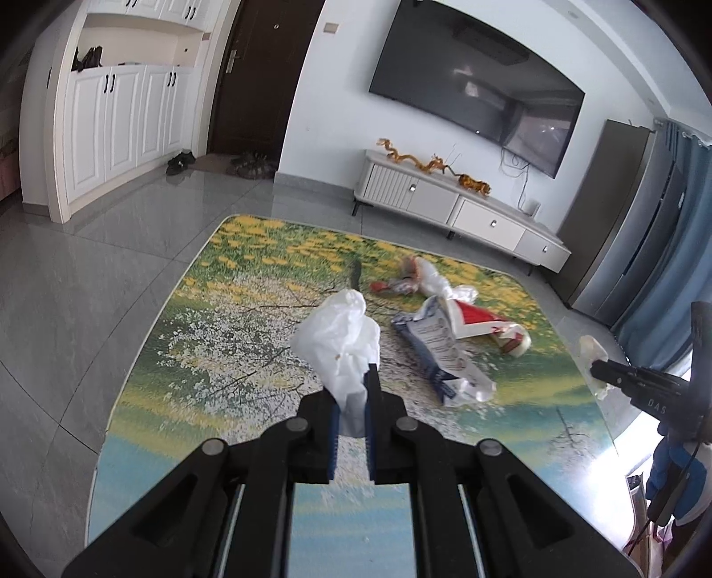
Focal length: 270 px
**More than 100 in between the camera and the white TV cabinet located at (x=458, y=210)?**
No

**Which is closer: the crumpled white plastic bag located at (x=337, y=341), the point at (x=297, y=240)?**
Looks like the crumpled white plastic bag located at (x=337, y=341).

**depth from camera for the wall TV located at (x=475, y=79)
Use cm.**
Estimated at 124.2 cm.

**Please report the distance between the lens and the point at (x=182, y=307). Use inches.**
Its depth is about 9.4 in.

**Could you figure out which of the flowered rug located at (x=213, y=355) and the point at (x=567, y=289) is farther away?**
The more distant is the point at (x=567, y=289).

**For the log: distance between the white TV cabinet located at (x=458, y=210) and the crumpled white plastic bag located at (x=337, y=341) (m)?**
Just about 1.788 m.

